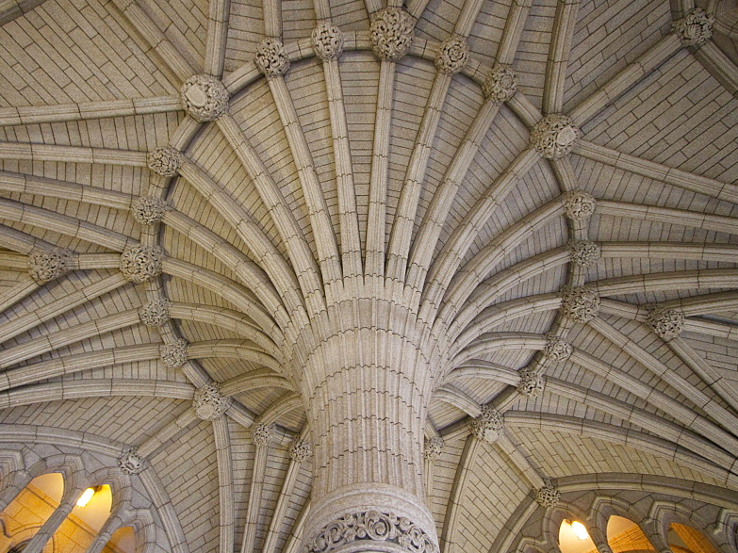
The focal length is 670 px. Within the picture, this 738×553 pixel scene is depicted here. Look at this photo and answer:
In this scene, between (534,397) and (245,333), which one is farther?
(534,397)

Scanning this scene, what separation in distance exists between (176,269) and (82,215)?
6.12 ft

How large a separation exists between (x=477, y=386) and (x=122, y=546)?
836cm

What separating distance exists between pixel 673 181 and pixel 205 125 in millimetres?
8113

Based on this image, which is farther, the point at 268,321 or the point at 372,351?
the point at 268,321

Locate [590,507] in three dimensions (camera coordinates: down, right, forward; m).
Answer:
(5.08, 4.87, 14.55)

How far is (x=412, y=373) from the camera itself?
863 centimetres

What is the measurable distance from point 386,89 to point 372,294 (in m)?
3.76

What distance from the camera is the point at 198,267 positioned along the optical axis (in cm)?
1206

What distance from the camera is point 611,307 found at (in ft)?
42.5

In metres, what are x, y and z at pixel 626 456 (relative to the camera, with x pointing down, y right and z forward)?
(3.91, 5.58, 14.35)

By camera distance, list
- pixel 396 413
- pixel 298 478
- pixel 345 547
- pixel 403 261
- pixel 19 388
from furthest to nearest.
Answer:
pixel 298 478 > pixel 19 388 > pixel 403 261 > pixel 396 413 > pixel 345 547

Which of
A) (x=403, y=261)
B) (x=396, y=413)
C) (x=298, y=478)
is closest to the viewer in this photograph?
(x=396, y=413)

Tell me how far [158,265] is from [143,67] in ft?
11.1

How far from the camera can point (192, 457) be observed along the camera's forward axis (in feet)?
46.8

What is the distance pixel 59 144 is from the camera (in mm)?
11157

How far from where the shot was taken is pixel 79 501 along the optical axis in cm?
1379

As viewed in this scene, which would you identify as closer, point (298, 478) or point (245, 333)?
point (245, 333)

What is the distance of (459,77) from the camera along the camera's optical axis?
37.4ft

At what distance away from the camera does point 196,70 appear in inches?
440

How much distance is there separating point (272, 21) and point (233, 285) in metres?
4.44

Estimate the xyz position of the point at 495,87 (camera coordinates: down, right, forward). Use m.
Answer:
(-3.14, 2.10, 11.09)

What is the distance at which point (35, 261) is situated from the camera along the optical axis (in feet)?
38.8
